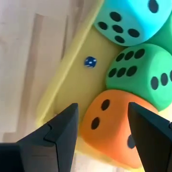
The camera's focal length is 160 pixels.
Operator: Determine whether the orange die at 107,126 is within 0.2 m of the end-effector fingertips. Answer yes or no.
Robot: Yes
